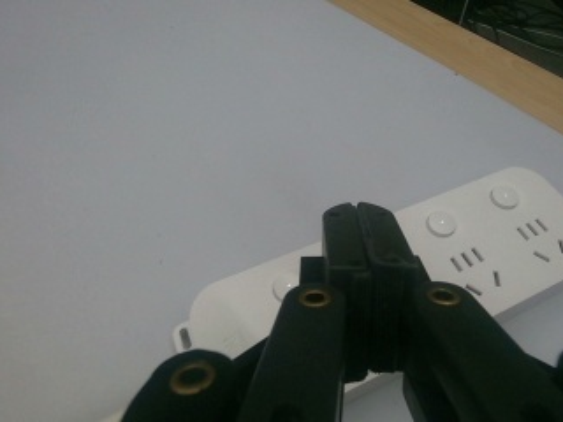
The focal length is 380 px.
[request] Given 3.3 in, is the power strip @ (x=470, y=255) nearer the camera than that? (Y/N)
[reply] N
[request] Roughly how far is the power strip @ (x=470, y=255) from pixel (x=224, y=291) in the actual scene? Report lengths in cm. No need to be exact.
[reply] Around 12 cm.
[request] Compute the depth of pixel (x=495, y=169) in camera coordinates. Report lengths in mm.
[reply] That's 241 mm.
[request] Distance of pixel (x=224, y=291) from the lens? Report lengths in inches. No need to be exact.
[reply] Estimated at 7 in.
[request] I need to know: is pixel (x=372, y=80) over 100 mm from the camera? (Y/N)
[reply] Y
